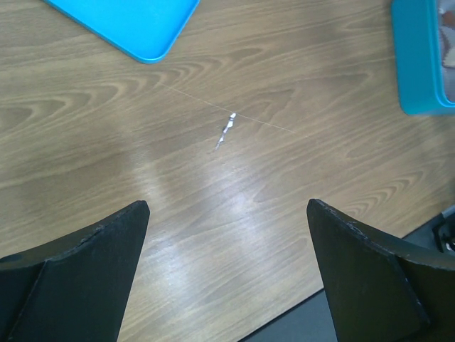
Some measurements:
> Determine if the end effector, advanced 7.8 cm along its pointing direction, would still be short of the small white scrap at pixel column 229, row 125.
Yes.
> Gripper pointing at the blue tray at pixel column 143, row 28 with under 4.1 cm of offset from its axis?
No.
> Robot, how far forward along the gripper's pointing direction is the blue tray at pixel column 143, row 28 from your fingertips? No need to be exact. Tell me briefly.
About 21 cm.
